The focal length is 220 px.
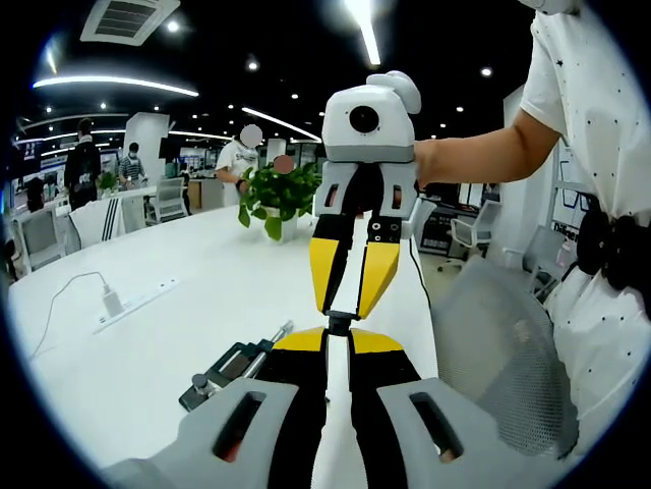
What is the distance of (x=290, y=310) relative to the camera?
414mm

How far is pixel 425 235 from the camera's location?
2.886m

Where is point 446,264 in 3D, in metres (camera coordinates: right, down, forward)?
(1.431, 0.327, 2.466)

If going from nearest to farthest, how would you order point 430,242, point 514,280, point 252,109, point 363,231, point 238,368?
point 238,368 < point 514,280 < point 363,231 < point 430,242 < point 252,109

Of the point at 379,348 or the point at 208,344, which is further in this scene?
the point at 208,344

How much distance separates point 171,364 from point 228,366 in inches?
4.23

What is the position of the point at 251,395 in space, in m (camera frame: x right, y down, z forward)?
(-0.027, 0.051, 0.053)

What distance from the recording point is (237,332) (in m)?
0.325

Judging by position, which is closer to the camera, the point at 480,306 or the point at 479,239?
the point at 480,306

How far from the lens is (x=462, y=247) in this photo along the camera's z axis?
265.8 cm

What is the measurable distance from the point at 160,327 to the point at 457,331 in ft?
1.784

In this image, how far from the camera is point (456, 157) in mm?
228

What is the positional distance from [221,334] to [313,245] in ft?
0.959

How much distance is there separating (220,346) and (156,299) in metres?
0.226

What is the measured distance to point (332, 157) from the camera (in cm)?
18.0

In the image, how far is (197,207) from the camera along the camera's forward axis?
4344 millimetres

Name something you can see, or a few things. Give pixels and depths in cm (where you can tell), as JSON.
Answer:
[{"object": "small dark rubber stopper", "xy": [339, 322], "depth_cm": 11.9}, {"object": "mesh chair", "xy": [508, 351]}]

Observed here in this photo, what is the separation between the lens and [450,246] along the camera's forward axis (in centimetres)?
275.6
